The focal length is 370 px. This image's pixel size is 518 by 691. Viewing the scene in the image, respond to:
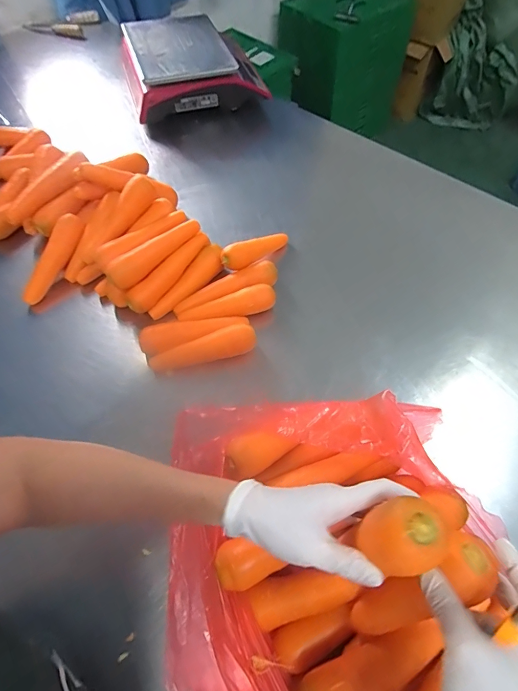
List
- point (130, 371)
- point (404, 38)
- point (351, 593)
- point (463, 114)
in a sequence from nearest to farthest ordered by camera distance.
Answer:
point (351, 593), point (130, 371), point (404, 38), point (463, 114)

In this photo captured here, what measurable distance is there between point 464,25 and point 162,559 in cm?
271.9

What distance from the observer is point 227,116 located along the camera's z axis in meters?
0.921

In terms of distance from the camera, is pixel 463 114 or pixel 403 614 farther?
pixel 463 114

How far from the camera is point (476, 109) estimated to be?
214.0 centimetres

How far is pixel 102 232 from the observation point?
642 millimetres

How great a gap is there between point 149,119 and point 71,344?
1.926 ft

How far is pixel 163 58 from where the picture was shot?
34.21 inches

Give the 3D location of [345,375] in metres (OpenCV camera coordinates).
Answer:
(0.138, 0.049, 0.585)

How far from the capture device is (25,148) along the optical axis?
80.9 cm

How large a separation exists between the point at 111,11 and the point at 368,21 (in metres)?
1.082

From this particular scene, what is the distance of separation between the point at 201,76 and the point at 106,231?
46.4 cm

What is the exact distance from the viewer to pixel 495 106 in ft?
6.858

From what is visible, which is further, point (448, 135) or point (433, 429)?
point (448, 135)

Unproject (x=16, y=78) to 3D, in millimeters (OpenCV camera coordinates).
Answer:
(-660, -723, 1059)

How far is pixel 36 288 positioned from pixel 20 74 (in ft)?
2.687

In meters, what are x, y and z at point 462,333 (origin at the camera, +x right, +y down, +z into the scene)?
(0.346, -0.019, 0.623)

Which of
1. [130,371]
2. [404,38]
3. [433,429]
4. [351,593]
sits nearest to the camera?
[351,593]

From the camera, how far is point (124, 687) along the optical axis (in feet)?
1.234

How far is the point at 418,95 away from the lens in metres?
2.192

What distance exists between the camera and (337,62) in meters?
1.806

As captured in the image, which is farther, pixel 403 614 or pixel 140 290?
pixel 140 290

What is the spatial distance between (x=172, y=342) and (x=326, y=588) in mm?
382
